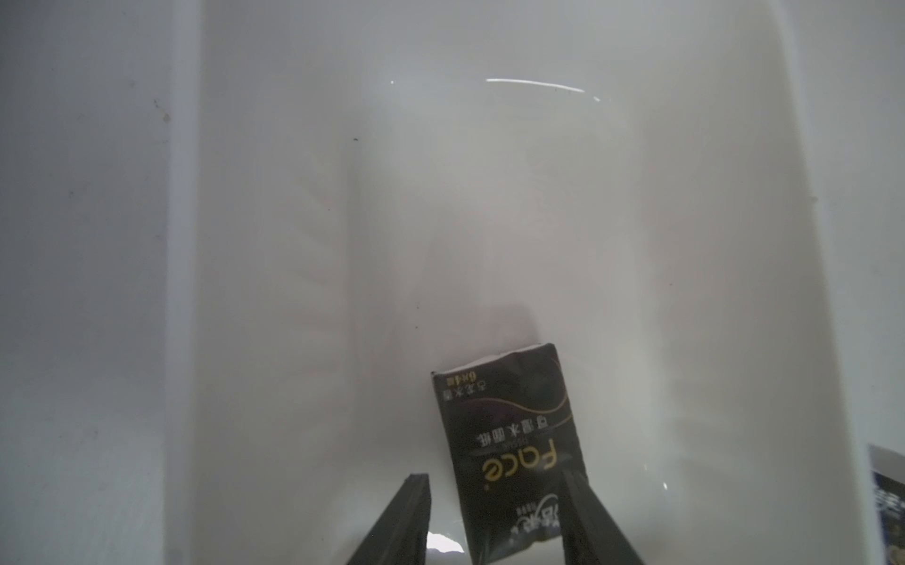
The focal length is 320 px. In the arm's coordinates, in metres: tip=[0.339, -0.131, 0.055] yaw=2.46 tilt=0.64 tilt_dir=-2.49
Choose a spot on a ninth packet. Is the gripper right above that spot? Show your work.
Ninth packet: at (514, 440)
Spot straight below the gripper: (455, 443)
Error right in the image ≈ 0.023 m
Error up in the image ≈ 0.000 m
Image right, in the arm's axes = (cos(yaw), sin(yaw)) = (cos(2.46), sin(2.46)) = (-0.777, 0.630)
Image up, in the arm's axes = (-sin(yaw), cos(yaw)) = (-0.630, -0.777)
Move = error right × image right + error up × image up = 0.023 × (-0.777, 0.630) + 0.000 × (-0.630, -0.777) = (-0.018, 0.014) m
New position = tip + move = (0.339, -0.131) + (-0.018, 0.014) = (0.321, -0.117) m
Length of the move = √((-0.018)² + 0.014²) = 0.023 m
Lined up (within 0.02 m)? 0.023 ≥ 0.02, so no
